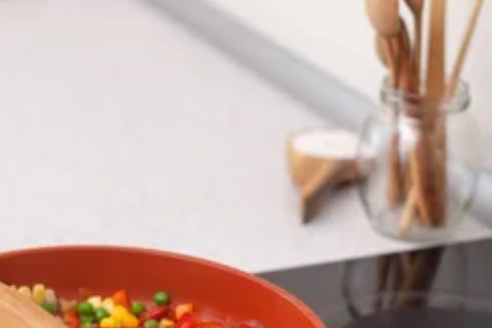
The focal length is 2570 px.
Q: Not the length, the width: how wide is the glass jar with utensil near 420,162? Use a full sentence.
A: A gripper closing on the glass jar with utensil near 420,162 needs an opening of about 0.08 metres.
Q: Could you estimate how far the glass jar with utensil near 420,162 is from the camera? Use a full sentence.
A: The glass jar with utensil near 420,162 sits 1.78 metres from the camera.
